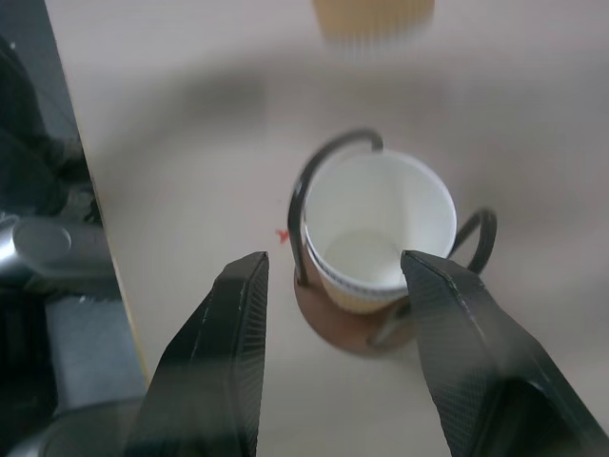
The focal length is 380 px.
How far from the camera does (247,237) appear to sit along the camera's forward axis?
0.293m

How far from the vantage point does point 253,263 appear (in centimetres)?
8.6

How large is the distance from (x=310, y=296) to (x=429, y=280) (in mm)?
191

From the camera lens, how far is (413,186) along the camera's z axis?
20.9 centimetres

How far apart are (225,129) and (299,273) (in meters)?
0.152

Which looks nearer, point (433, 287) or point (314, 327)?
point (433, 287)

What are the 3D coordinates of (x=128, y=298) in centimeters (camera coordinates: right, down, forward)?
(-12.9, 5.3, 28.2)

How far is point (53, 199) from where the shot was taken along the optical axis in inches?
39.86

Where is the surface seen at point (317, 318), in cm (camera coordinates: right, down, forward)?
(1.3, 6.3, 26.4)

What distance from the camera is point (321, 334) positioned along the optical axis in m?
0.259

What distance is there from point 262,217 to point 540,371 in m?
0.249

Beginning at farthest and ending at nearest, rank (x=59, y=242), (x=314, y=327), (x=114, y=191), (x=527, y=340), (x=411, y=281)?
1. (x=59, y=242)
2. (x=114, y=191)
3. (x=314, y=327)
4. (x=411, y=281)
5. (x=527, y=340)

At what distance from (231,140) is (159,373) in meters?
0.290

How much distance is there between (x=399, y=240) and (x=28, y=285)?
410 millimetres

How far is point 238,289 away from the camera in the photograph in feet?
0.241

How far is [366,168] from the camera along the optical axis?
21.1 cm

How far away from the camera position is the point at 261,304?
82 mm

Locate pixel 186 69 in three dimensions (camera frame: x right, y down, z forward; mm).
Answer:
(-111, -155, 365)

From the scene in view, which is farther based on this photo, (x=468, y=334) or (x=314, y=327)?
(x=314, y=327)

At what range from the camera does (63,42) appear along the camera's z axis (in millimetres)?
388

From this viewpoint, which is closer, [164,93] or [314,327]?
[314,327]

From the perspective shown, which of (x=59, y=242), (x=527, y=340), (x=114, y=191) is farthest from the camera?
(x=59, y=242)

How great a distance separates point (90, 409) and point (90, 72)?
325mm
